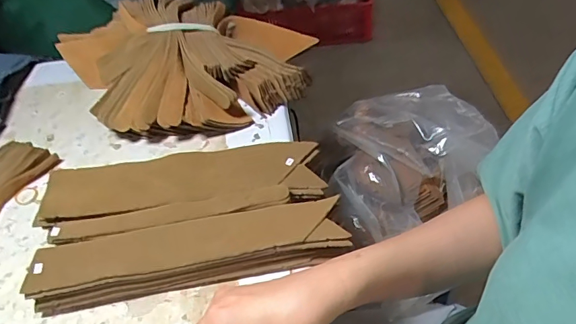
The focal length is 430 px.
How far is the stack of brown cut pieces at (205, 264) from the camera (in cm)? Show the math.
Edges: (20, 287), (340, 226)
Physical size ≈ 26.9 cm
Size in pixels = sqrt((340 - 20)^2 + (287 - 226)^2) = 326 px
Distance = focal length * physical size / size in pixels = 430 * 26.9 / 326 = 35.5 cm
